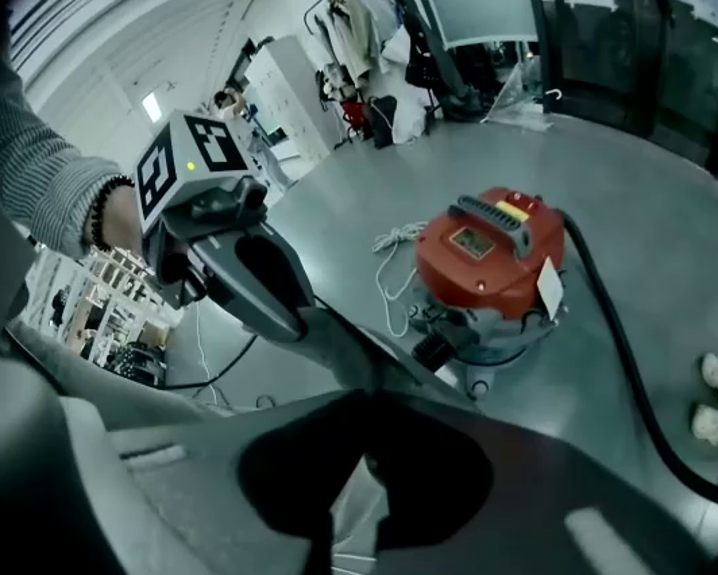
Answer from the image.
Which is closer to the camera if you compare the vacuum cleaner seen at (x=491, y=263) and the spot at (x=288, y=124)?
the vacuum cleaner seen at (x=491, y=263)
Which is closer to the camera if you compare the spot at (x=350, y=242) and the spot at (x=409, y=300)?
the spot at (x=409, y=300)
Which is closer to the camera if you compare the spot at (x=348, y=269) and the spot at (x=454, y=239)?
the spot at (x=454, y=239)
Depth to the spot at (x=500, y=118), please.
113.9 centimeters
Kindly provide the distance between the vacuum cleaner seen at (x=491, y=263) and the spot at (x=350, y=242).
92.0 centimeters
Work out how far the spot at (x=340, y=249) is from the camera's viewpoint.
111.5 centimeters
